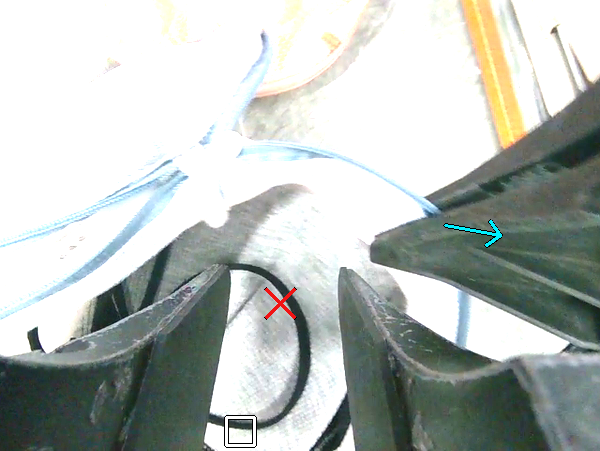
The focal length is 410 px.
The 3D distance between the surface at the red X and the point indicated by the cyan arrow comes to 3.8 inches.
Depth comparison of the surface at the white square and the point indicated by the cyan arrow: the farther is the surface at the white square.
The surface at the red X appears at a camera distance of 7.0 inches.
